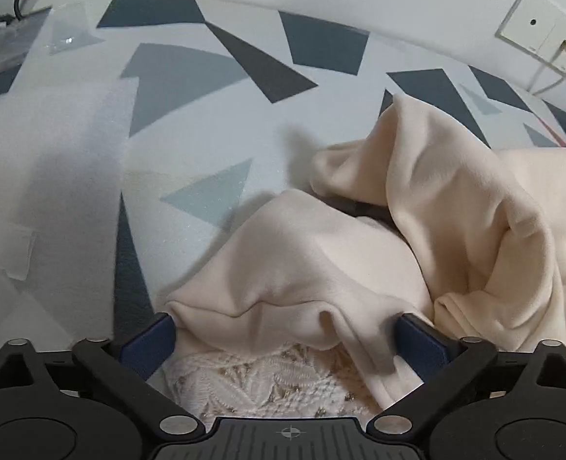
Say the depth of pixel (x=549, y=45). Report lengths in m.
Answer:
0.385
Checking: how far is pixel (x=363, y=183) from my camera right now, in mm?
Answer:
180
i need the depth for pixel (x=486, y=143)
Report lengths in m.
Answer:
0.324
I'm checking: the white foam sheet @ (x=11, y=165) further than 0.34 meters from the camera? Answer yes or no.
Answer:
No.
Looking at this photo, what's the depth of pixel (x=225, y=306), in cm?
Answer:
14.4
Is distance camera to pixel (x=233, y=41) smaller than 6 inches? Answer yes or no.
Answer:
No.
